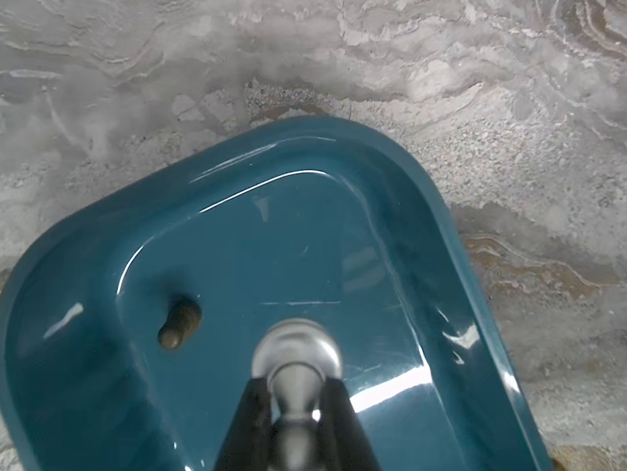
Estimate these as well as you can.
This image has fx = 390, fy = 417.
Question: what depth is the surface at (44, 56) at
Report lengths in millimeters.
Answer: 177 millimetres

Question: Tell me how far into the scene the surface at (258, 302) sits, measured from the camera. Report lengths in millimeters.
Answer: 198 millimetres

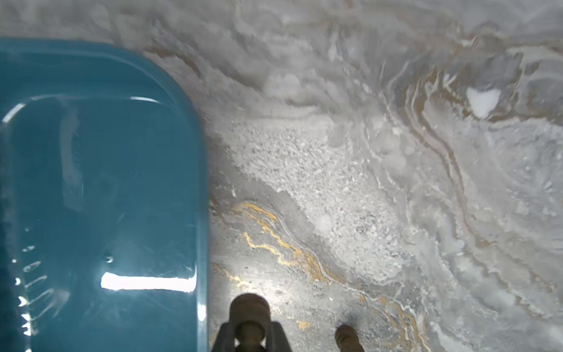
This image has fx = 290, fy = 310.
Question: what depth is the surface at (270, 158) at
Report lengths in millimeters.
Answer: 196 millimetres

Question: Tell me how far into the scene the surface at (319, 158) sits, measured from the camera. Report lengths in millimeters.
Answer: 199 millimetres

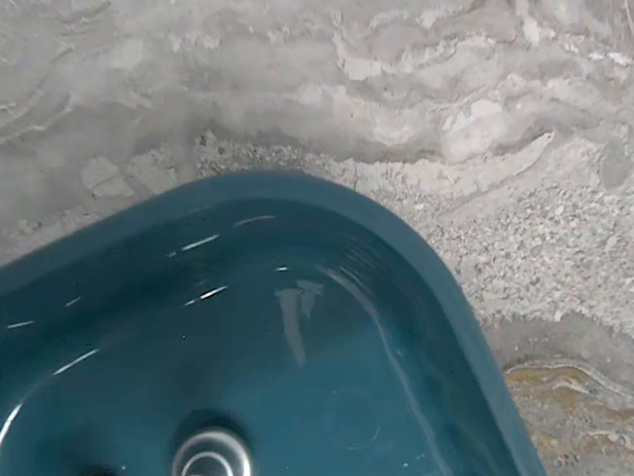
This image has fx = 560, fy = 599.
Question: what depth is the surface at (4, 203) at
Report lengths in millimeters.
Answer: 188 millimetres

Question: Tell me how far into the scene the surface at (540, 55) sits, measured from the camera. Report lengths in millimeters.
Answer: 181 millimetres

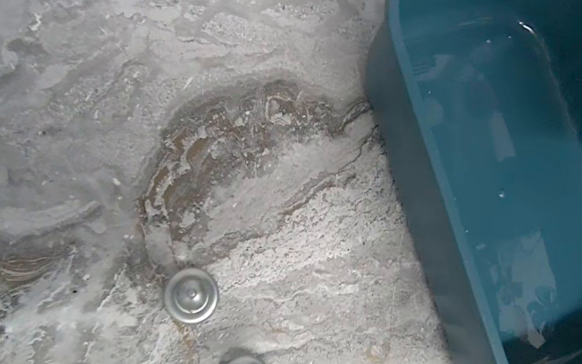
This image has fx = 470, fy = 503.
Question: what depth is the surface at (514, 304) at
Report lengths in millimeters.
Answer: 261 millimetres

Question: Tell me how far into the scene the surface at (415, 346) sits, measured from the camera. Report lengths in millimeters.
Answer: 247 millimetres

